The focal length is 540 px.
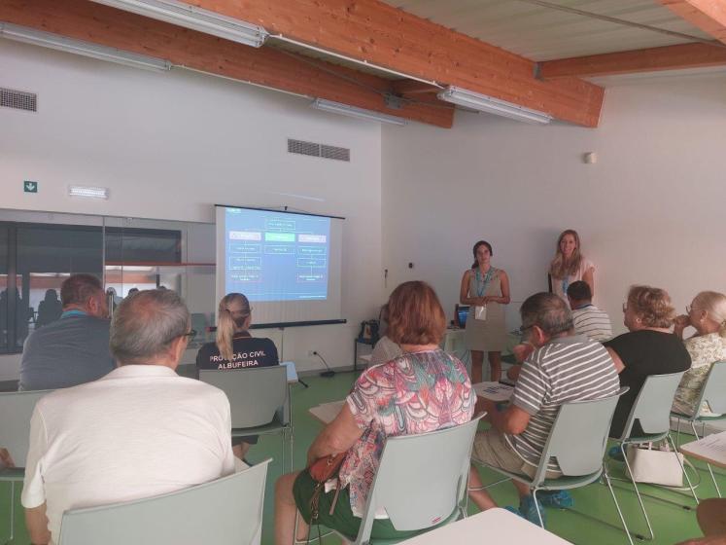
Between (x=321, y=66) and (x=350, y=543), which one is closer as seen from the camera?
(x=350, y=543)

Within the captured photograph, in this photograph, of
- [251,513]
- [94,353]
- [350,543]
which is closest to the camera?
[251,513]

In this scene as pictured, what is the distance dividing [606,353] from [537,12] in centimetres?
249

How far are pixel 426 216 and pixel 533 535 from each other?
588cm

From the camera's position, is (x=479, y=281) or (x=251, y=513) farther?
(x=479, y=281)

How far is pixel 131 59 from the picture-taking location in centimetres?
442

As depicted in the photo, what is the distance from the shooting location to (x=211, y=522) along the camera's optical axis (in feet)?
4.37

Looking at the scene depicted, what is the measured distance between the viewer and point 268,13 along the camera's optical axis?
331 cm

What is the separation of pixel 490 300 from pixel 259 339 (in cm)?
295

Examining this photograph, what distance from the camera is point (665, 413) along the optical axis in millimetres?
2928

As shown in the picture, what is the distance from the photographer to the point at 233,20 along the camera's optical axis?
3180mm

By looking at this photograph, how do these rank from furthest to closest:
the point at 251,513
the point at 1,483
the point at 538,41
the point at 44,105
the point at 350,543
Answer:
the point at 44,105, the point at 538,41, the point at 1,483, the point at 350,543, the point at 251,513

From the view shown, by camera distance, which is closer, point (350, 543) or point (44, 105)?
point (350, 543)

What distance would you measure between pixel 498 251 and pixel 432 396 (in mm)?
4505

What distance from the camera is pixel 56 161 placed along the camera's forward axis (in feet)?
16.7

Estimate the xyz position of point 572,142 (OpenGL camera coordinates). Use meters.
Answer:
(2.05, 1.27, -5.32)

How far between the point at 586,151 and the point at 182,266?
426 centimetres

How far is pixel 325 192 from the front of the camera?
6820 mm

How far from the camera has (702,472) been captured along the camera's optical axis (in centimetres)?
364

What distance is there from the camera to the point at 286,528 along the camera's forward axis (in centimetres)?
211

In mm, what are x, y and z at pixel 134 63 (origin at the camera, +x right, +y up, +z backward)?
(-1891, 1726, -4504)

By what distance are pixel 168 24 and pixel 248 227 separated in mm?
2165

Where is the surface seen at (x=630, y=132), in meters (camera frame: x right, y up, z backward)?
(2.41, 1.26, -4.91)
